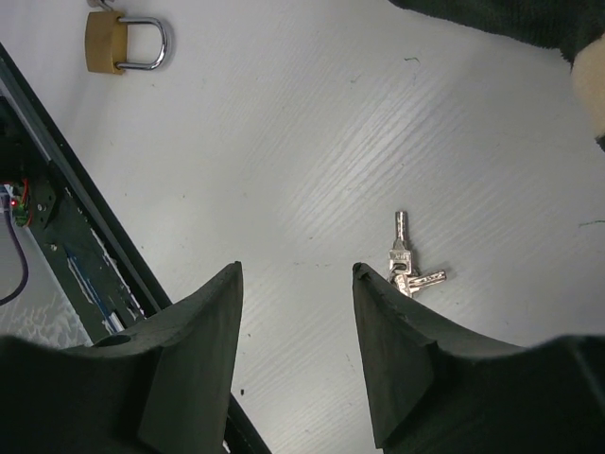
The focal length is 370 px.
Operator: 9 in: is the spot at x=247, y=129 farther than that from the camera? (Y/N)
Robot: Y
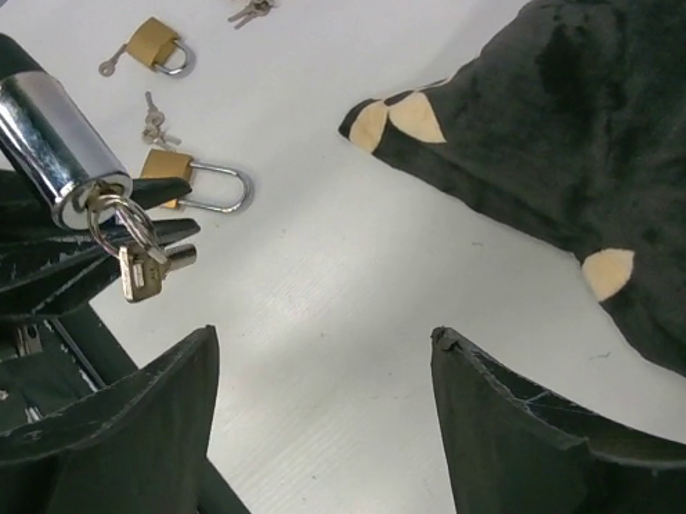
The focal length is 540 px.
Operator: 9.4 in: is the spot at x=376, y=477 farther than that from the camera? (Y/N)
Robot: Y
